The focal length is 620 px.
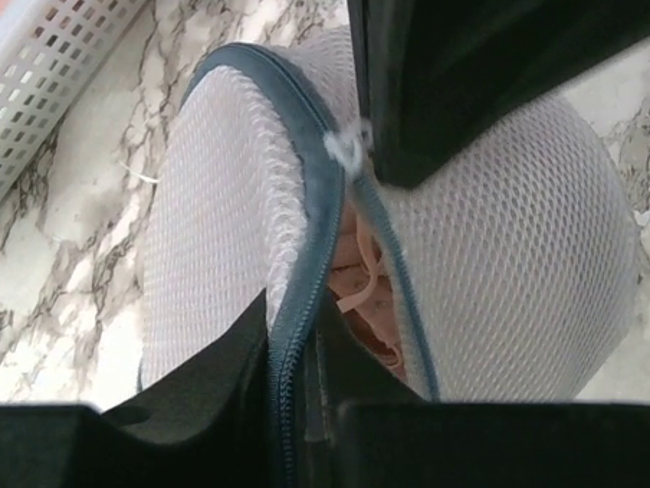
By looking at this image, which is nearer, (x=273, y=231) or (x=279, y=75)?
(x=273, y=231)

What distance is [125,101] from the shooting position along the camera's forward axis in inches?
13.65

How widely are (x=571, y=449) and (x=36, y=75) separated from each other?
31.4 centimetres

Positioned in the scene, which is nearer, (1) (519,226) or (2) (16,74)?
(1) (519,226)

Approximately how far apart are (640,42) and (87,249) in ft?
1.00

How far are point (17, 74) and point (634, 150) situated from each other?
11.22 inches

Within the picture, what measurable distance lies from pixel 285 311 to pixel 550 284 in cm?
10.1

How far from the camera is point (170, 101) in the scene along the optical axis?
1.116 feet

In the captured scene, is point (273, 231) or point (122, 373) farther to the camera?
point (122, 373)

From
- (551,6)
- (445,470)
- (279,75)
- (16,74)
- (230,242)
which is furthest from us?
(16,74)

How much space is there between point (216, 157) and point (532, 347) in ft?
0.35

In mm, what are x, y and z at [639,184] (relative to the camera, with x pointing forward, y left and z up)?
(282, -143, 27)

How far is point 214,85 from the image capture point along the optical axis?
18.1 centimetres

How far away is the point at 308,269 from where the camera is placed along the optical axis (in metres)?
0.12

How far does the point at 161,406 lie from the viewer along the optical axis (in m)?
0.08

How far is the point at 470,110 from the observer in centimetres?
11.7

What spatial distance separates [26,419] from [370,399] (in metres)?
0.05

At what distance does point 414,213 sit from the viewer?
15.5 cm

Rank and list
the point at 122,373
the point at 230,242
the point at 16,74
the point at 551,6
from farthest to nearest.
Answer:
the point at 122,373
the point at 16,74
the point at 230,242
the point at 551,6

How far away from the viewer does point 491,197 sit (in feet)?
0.55

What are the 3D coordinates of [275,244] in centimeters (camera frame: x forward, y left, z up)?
(12.3, 1.0, 0.0)

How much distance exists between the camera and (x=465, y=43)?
0.337ft

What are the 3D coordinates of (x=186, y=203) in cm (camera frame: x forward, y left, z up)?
(20.2, 4.5, 1.3)
